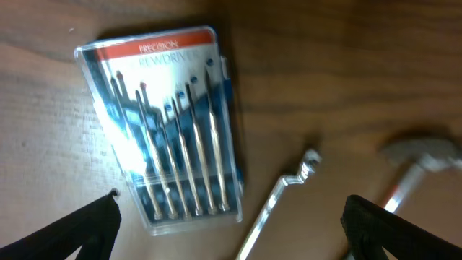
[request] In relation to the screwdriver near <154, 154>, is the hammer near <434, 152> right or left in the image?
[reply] right
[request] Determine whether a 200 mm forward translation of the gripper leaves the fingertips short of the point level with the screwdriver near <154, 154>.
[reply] no
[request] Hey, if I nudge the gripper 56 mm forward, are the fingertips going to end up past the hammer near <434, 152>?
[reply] no
